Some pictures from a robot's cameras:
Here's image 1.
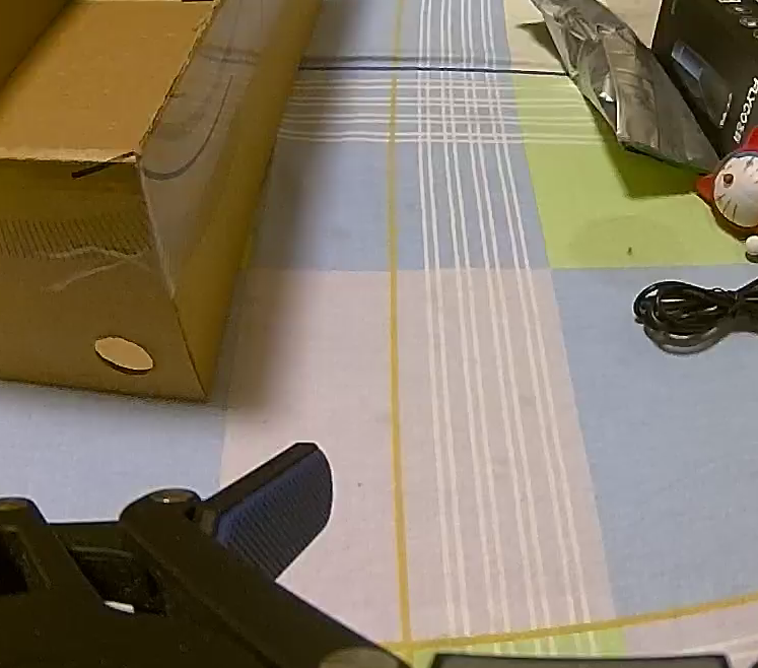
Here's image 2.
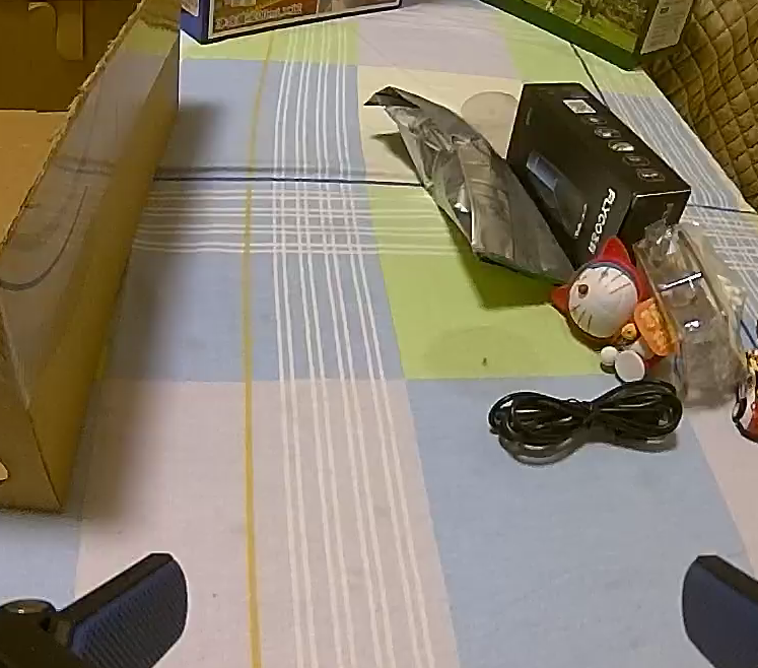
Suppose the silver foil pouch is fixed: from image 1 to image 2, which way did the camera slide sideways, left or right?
right
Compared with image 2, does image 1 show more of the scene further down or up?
down
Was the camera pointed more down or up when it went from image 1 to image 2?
up
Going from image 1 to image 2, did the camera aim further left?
no
